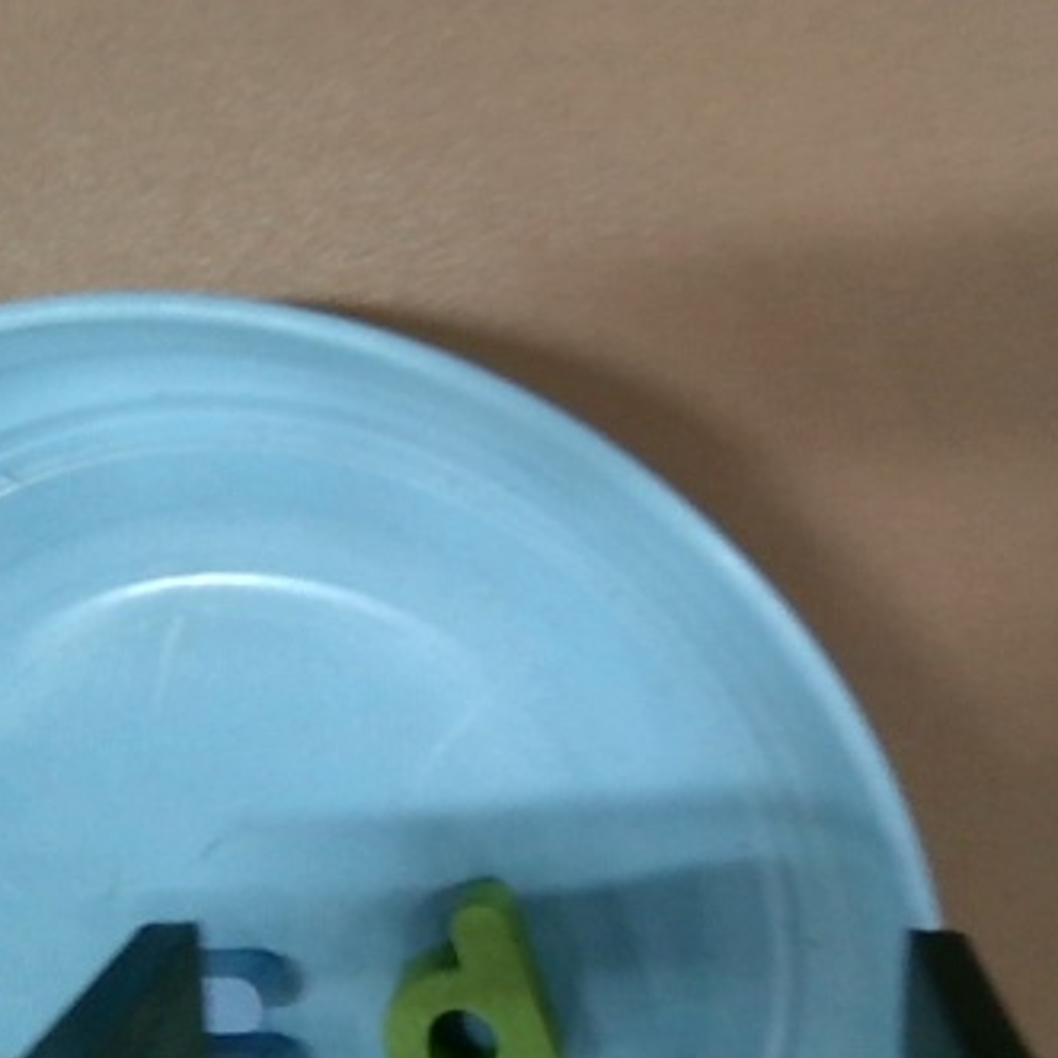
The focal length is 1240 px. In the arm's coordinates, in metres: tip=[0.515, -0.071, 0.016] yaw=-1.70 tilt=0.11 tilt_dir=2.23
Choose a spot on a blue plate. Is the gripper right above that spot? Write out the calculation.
Blue plate: at (78, 618)
Where the gripper would land: (570, 935)
Offset right in the picture ≈ -0.071 m
Offset up in the picture ≈ 0.048 m
Picture right, in the arm's axes = (cos(yaw), sin(yaw)) = (cos(-1.70), sin(-1.70)) = (-0.129, -0.992)
Picture up, in the arm's axes = (-sin(yaw), cos(yaw)) = (0.992, -0.129)
Move = offset right · picture right + offset up · picture up = -0.071 · (-0.129, -0.992) + 0.048 · (0.992, -0.129) = (0.057, 0.064) m
Target = tip + move = (0.515, -0.071) + (0.057, 0.064) = (0.572, -0.007) m
Length of the move = √(0.057² + 0.064²) = 0.086 m
Lined up (within 0.02 m)? 0.086 ≥ 0.02, so no
